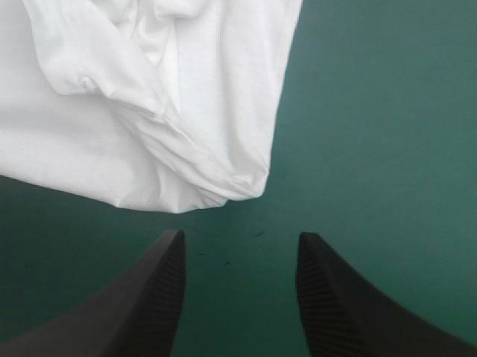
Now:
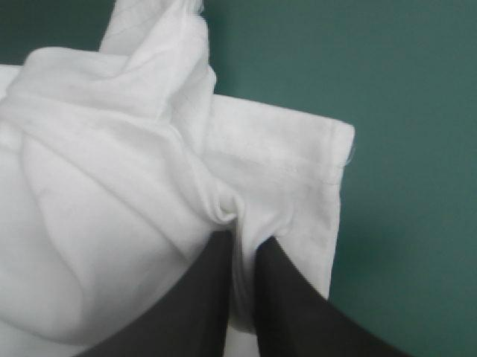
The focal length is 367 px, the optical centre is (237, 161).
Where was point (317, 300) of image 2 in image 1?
on the gripper
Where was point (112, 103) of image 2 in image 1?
out of view
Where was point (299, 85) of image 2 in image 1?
out of view
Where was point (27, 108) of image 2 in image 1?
out of view
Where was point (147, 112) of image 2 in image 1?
out of view
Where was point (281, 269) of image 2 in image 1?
on the gripper
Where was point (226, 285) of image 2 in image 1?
on the gripper
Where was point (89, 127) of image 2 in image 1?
out of view
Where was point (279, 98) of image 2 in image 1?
out of view
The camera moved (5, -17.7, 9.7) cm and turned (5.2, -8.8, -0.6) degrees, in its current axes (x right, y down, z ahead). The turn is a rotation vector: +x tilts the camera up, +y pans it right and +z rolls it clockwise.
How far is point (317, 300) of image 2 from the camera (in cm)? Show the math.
In image 1: it moves with the camera, so can't triangulate
Estimated depth ≈ 8.0 cm
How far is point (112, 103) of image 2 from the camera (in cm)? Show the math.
In image 1: out of view, so can't triangulate
Estimated depth ≈ 12.2 cm
